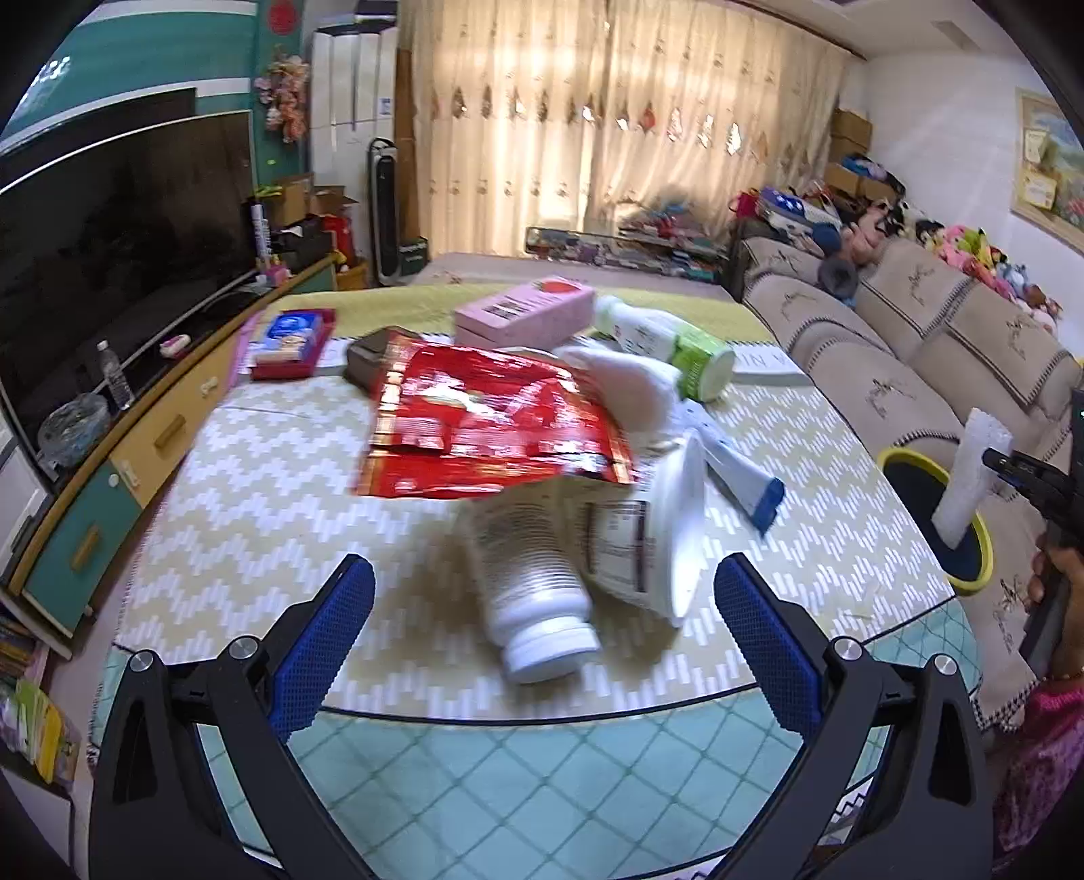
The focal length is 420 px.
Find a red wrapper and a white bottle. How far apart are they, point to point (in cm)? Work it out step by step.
Red wrapper: pixel (488, 424), depth ~ 16.4 cm
White bottle: pixel (526, 583), depth ~ 16.7 cm
Offset in the image plane ~ 6.7 cm
Depth offset = 16.7 - 16.4 = 0.3 cm
Total distance = sqrt(offset in the image plane**2 + depth offset**2) = sqrt(6.7**2 + 0.3**2) = 6.7 cm
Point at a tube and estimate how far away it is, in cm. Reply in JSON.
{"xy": [742, 481], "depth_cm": 25.3}
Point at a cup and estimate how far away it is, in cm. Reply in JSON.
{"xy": [668, 535], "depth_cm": 15.4}
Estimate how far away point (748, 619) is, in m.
0.086
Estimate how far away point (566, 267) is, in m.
2.268
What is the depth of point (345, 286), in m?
1.974
